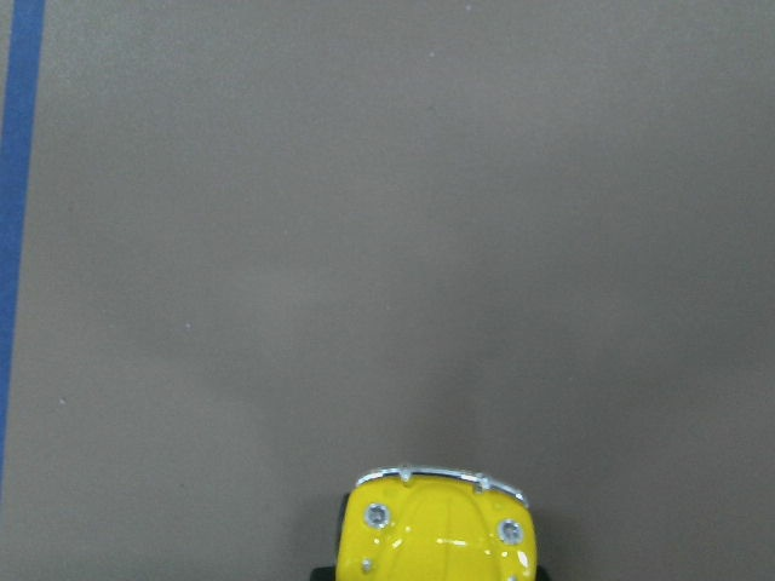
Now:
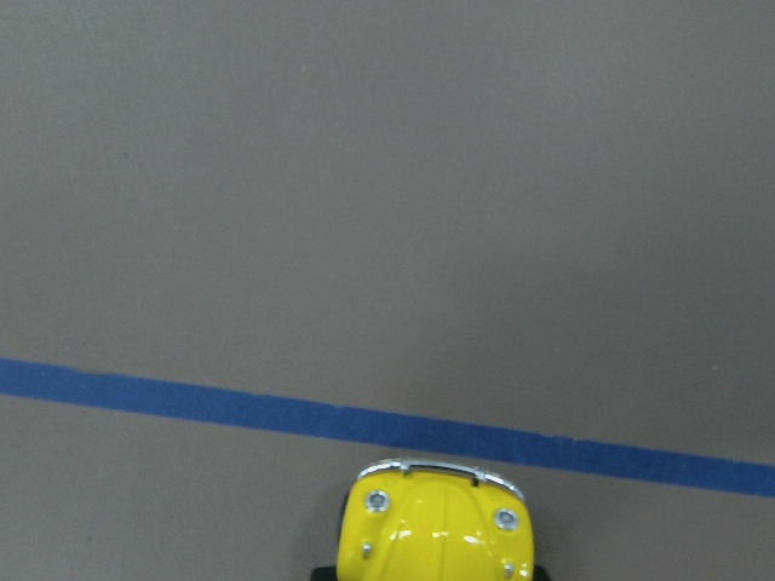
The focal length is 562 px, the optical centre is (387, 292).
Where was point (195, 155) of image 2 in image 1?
[243, 479]
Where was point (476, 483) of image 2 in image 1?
moved
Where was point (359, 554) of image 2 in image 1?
moved
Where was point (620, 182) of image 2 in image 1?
[645, 465]
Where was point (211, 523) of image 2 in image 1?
out of view
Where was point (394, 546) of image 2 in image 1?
moved
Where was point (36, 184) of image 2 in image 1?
[110, 518]
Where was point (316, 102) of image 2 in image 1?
[348, 419]
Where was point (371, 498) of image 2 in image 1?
moved
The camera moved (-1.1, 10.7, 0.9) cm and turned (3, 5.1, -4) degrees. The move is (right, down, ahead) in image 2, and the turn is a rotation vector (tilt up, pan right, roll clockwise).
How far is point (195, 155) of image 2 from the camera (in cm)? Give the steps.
In image 1: (243, 479)
Lens distortion: small
Corrected for the turn = (243, 479) rotated by (-3, -5.1, 4) degrees = (170, 505)
Disparity in y = 505 − 155 = 350 px
Pixels from centre = 505 − 292 = 213 px
Depth = (focal length × move down − pixels from centre × move ahead) / disparity = (562 × 10.7 − 213 × 0.9) / 350 = (6013.4 − 191.7) / 350 = 5821.7 / 350 = 16.6 cm
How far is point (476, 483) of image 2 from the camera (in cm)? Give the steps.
In image 1: it moved, so can't triangulate
Depth by eye ≈ 14.1 cm
